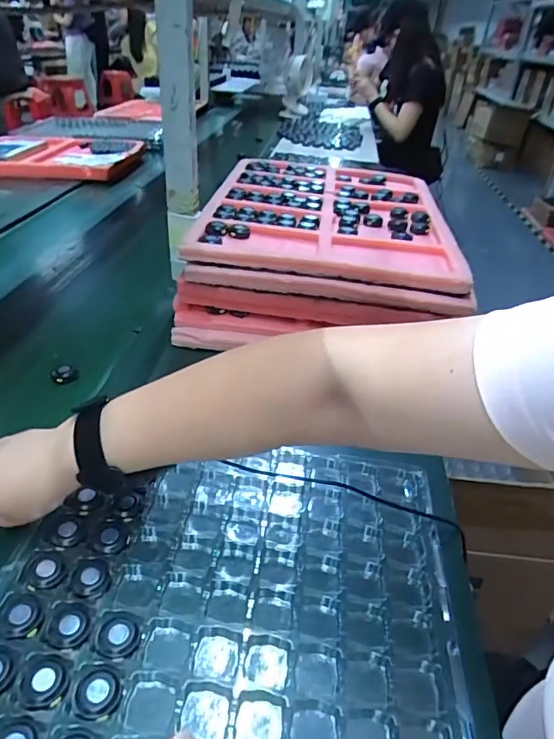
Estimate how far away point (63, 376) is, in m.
0.596
